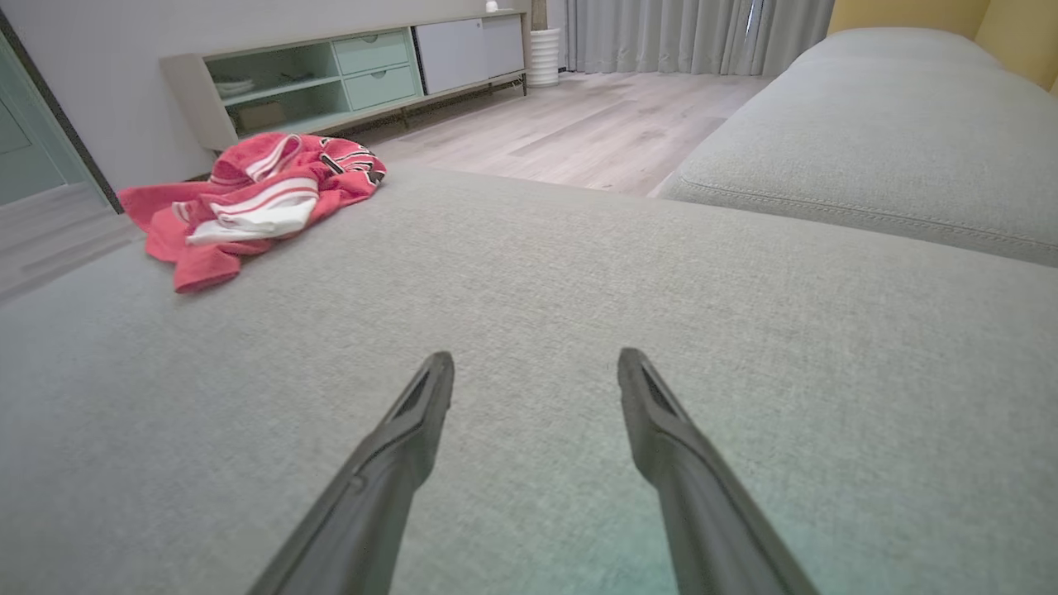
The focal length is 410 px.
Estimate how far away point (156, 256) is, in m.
0.338
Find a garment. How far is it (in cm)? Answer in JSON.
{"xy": [249, 194], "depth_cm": 32.3}
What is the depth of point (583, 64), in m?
3.493
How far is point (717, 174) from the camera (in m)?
0.482
